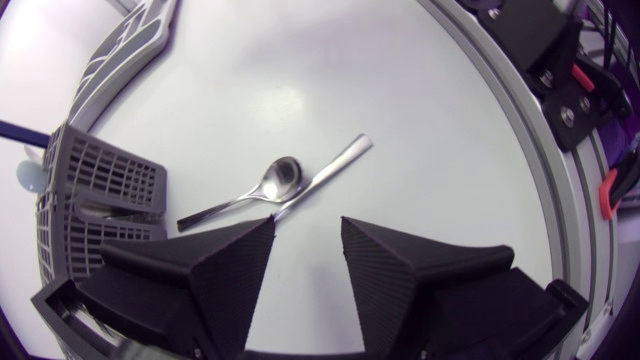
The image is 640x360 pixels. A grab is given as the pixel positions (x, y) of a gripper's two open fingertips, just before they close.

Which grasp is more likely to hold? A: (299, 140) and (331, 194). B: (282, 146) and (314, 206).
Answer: B

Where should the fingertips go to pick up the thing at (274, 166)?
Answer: [[267, 157], [301, 213]]

